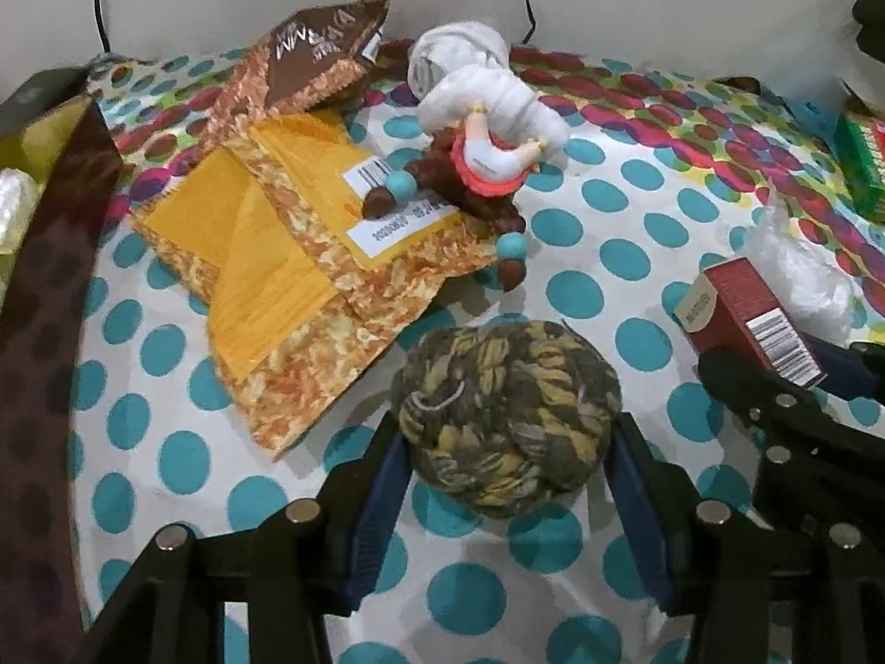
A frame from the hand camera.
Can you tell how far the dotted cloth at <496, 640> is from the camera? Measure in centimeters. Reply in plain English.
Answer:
The camera is separated from the dotted cloth at <496, 640> by 11.5 cm.
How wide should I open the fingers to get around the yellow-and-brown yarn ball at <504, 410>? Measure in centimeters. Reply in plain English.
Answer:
Edge to edge, the yellow-and-brown yarn ball at <504, 410> spans 5.3 cm.
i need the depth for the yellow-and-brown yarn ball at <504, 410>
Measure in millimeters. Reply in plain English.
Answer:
The camera is separated from the yellow-and-brown yarn ball at <504, 410> by 100 mm.
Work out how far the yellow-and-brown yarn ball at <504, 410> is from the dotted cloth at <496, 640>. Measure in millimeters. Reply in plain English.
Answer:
The estimated distance from the dotted cloth at <496, 640> to the yellow-and-brown yarn ball at <504, 410> is 82 mm.
